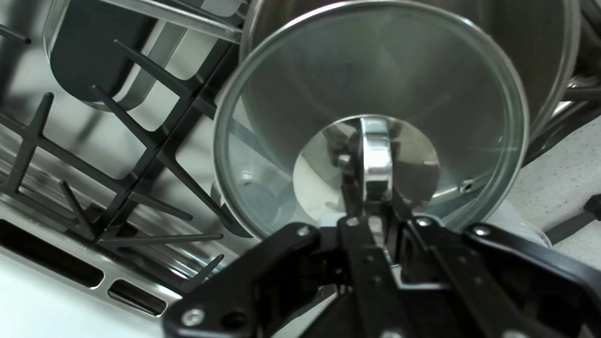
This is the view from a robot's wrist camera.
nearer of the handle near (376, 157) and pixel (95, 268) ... handle near (376, 157)
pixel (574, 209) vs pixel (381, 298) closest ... pixel (381, 298)
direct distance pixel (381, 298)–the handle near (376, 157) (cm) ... 8.5
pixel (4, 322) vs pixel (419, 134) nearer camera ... pixel (419, 134)
